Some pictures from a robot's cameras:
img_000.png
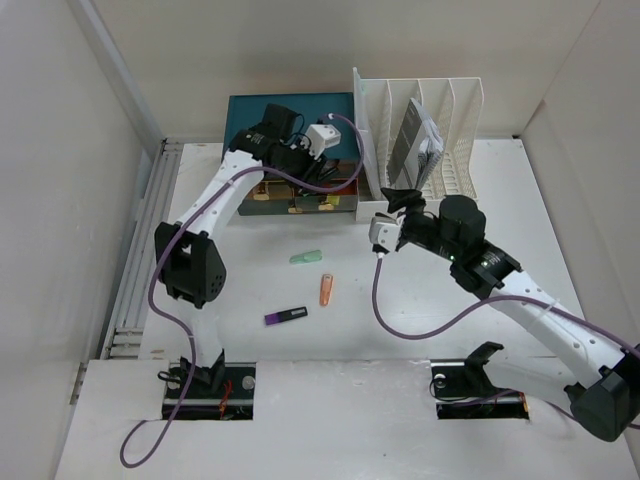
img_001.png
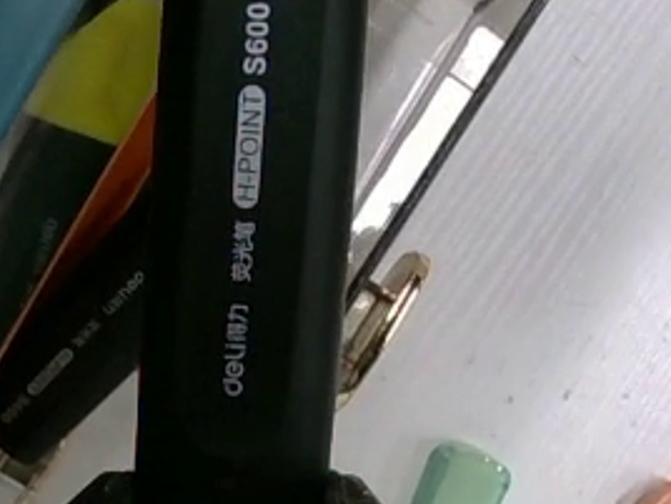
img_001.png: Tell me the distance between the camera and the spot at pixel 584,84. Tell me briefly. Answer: Roughly 0.336m.
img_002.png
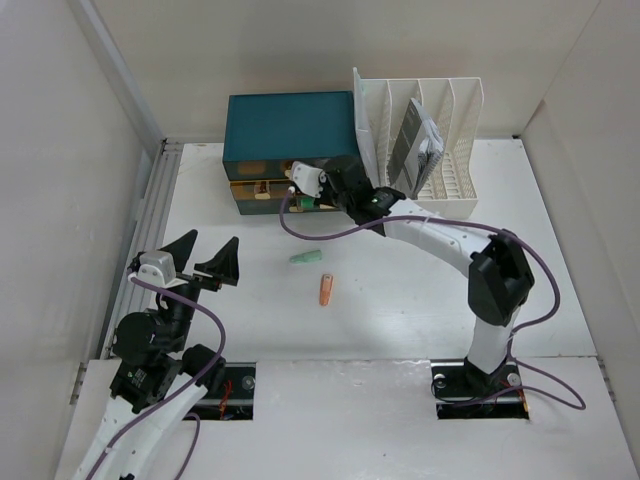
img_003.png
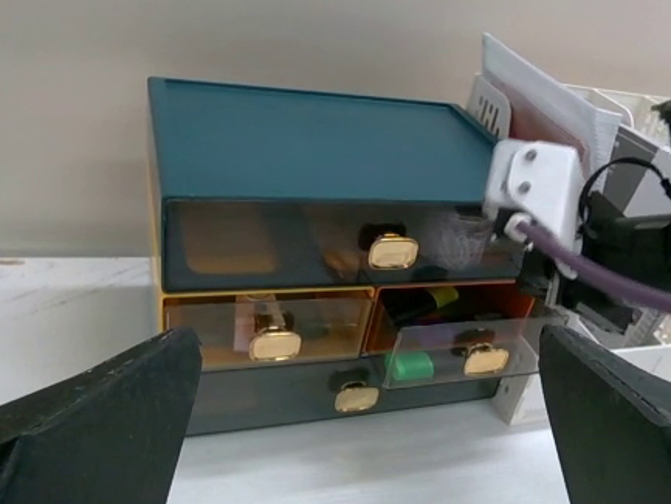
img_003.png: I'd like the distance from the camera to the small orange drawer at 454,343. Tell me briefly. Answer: Roughly 0.482m.
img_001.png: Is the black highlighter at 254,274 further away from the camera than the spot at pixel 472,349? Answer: No.
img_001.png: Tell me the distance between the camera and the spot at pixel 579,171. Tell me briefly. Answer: Estimated at 0.336m.
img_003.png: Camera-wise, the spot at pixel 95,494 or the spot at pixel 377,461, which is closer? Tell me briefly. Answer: That would be the spot at pixel 95,494.
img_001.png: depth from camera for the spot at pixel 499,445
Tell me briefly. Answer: That's 0.334m.
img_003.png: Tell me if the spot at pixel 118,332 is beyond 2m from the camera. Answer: No.
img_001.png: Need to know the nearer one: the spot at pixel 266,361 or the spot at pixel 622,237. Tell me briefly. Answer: The spot at pixel 266,361, it seems.
